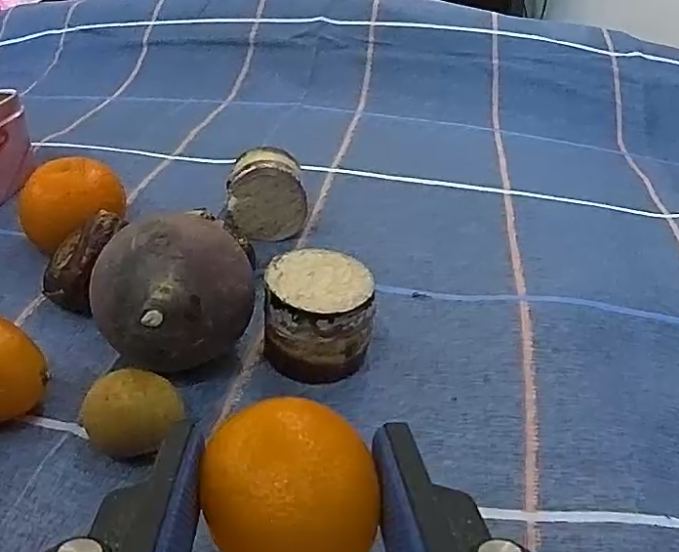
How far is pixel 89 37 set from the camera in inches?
17.29

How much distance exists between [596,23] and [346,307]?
1.50m

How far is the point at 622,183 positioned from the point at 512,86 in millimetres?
112

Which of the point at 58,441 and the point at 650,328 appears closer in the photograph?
the point at 58,441

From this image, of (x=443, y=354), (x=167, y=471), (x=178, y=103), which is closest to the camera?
(x=167, y=471)

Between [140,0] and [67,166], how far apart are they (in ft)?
0.96

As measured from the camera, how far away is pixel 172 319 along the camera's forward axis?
0.495 ft

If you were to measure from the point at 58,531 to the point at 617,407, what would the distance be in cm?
16.5

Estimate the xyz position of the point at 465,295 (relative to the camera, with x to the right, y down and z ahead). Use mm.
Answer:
(47, 7, 218)

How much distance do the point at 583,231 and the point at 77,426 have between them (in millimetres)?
224

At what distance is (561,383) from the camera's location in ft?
0.59

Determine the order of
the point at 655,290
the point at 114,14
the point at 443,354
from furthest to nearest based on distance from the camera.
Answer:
the point at 114,14
the point at 655,290
the point at 443,354

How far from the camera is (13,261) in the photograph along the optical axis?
0.735ft

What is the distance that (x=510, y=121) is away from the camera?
0.37 metres

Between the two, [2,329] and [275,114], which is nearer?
[2,329]

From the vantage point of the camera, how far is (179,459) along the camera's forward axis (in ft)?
0.32

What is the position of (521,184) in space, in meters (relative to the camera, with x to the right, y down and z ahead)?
(0.095, -0.047, 0.299)

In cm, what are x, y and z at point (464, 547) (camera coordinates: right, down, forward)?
(1.8, 3.8, 7.7)

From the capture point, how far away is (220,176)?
0.953 feet

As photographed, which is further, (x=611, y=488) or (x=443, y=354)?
(x=443, y=354)

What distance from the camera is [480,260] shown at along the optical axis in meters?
0.24

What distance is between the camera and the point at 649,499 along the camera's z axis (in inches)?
5.63

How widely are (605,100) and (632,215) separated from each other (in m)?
0.13
